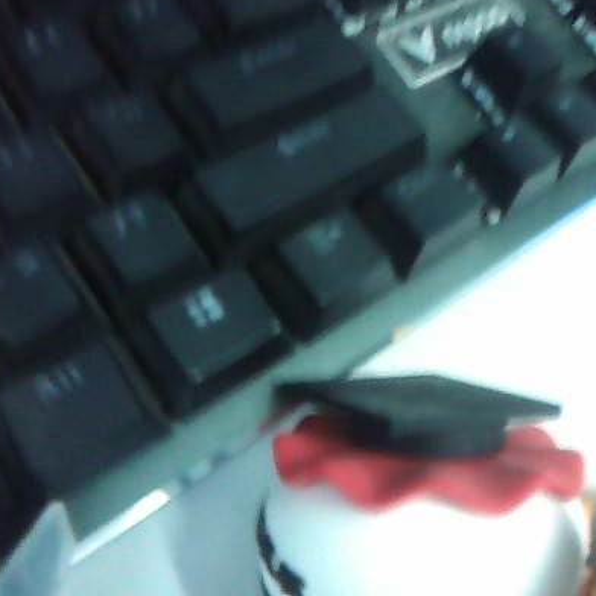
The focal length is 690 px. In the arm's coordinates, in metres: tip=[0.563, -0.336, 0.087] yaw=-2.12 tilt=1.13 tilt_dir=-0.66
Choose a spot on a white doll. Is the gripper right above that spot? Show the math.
White doll: pixel (415, 513)
Going straight down, the gripper lands at: (317, 516)
Offset right in the picture ≈ 0.013 m
Offset up in the picture ≈ 0.001 m
Picture right, in the arm's axes = (cos(yaw), sin(yaw)) = (cos(-2.12), sin(-2.12)) = (-0.522, -0.853)
Picture up, in the arm's axes = (-sin(yaw), cos(yaw)) = (0.853, -0.522)
Move = offset right * picture right + offset up * picture up = 0.013 * (-0.522, -0.853) + 0.001 * (0.853, -0.522) = (-0.006, -0.012) m
New position = tip + move = (0.563, -0.336) + (-0.006, -0.012) = (0.557, -0.348) m
Distance to move = sqrt((-0.006)^2 + (-0.012)^2) = 0.013 m
Lined up (within 0.02 m)? 0.013 < 0.02, so yes
